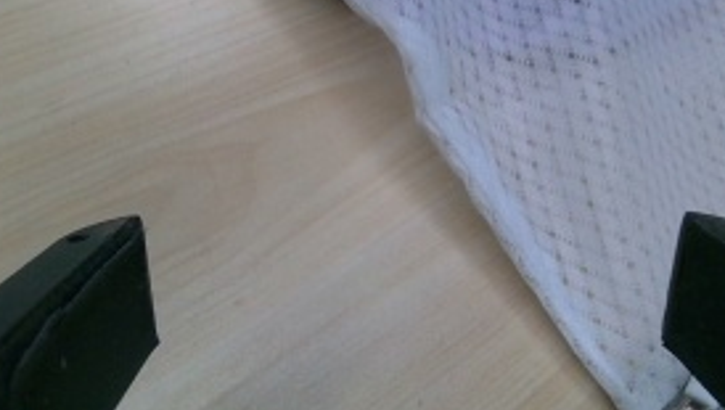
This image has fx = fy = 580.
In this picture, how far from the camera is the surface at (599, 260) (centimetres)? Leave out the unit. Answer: 17.0
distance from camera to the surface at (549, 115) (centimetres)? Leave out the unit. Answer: 18.8
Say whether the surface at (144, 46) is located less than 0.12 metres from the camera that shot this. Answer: No
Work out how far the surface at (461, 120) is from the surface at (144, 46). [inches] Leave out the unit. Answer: 4.4
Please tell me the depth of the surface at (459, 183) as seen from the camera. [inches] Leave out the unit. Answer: 7.3
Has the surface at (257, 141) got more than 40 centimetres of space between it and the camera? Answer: No
